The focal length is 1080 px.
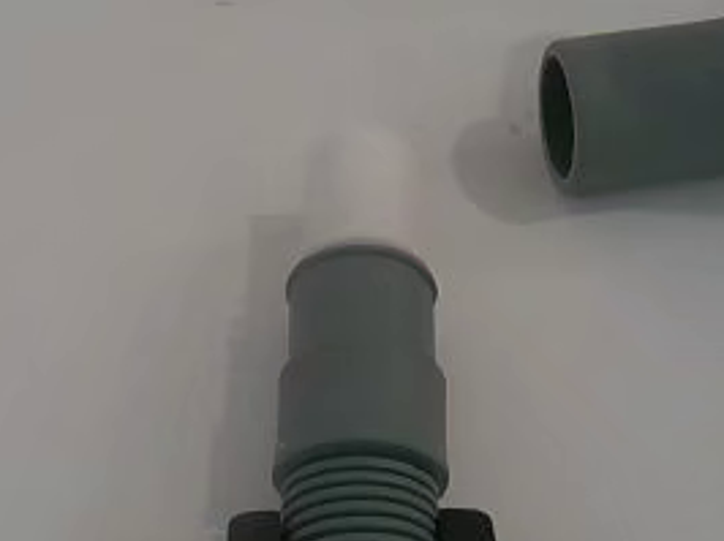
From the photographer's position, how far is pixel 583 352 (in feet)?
0.553

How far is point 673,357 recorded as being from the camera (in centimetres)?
17.1

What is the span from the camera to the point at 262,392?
6.17 inches

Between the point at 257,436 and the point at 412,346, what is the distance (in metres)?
0.026

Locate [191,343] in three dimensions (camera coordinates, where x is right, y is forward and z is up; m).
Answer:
(-0.025, 0.159, -0.011)

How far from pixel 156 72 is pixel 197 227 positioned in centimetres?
3.5

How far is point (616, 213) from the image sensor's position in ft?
0.623

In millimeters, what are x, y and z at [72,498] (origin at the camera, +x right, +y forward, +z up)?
(-39, 140, -30)

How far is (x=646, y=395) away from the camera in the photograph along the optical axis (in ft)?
0.541

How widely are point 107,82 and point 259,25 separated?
0.032 m

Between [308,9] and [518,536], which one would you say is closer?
[518,536]

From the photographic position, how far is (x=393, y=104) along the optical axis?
19.7 cm

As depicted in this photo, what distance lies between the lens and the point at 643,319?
175 mm

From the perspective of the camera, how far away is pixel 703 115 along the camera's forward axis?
18.8 centimetres

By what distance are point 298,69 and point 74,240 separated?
0.182ft

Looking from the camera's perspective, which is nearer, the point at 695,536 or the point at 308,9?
the point at 695,536

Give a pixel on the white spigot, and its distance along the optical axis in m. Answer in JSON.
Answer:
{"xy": [363, 188], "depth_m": 0.172}
